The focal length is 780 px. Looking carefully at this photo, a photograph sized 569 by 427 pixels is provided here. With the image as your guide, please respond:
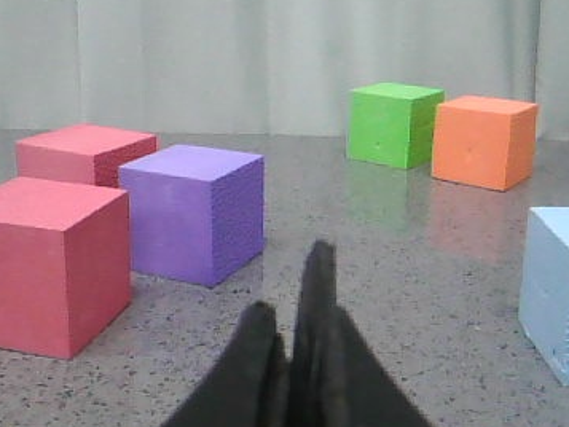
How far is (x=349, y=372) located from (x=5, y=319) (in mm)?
296

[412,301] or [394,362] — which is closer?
[394,362]

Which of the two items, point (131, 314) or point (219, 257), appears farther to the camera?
point (219, 257)

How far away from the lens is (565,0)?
0.716 metres

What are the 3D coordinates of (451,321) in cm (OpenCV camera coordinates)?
(8.3, 5.3, 38.9)

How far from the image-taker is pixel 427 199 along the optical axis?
0.576m

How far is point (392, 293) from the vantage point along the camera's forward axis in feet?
1.375

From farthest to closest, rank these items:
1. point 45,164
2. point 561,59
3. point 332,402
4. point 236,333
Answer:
point 561,59
point 45,164
point 236,333
point 332,402

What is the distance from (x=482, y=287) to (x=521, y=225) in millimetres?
114

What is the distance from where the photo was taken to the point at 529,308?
373 millimetres

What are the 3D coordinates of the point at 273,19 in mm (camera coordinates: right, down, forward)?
(-11, -186, 744)

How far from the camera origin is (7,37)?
757 millimetres

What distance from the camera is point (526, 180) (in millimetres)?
629

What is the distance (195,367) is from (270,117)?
1.500 feet

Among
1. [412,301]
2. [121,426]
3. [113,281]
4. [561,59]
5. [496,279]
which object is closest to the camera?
[121,426]

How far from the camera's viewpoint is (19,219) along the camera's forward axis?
1.130ft

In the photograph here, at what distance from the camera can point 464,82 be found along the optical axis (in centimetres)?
75.4

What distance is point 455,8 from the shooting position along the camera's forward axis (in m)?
0.732

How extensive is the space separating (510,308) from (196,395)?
0.342m

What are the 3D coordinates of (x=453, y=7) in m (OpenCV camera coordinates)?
(0.160, -0.196, 0.732)

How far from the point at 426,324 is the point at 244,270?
0.114 meters

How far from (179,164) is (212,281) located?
0.219 feet

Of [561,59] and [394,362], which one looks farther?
[561,59]
